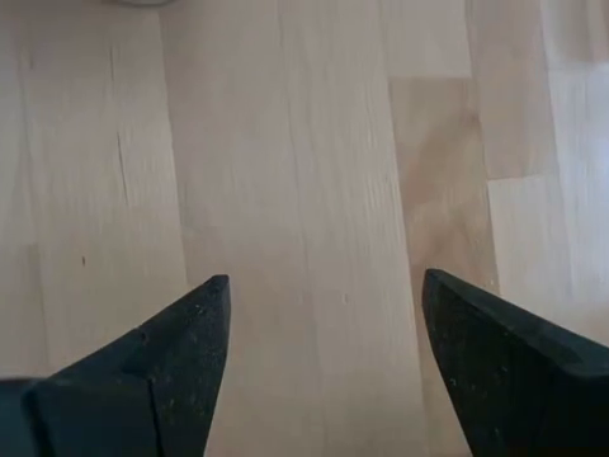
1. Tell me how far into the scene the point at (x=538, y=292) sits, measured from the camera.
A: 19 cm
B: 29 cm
A: 19 cm
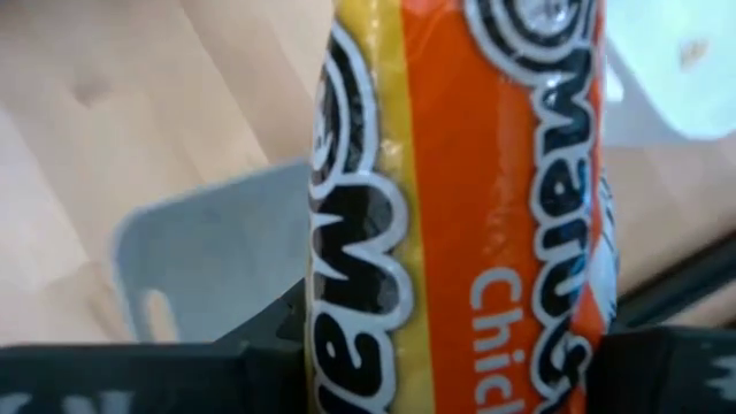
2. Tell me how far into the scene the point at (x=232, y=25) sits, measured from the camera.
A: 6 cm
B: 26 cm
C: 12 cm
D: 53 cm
B: 26 cm
